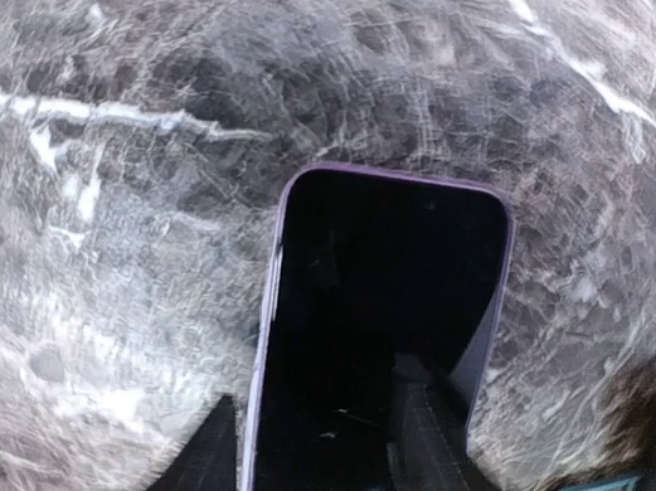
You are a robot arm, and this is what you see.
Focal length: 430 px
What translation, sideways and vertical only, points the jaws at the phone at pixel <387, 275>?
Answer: It needs 0.020 m to the right and 0.010 m up.
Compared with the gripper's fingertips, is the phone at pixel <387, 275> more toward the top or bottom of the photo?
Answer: The phone at pixel <387, 275> is closer to the top edge than the gripper's fingertips.
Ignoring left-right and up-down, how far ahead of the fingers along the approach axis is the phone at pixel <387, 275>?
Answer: 0.043 m ahead.
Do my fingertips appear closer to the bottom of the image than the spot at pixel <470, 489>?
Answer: No.
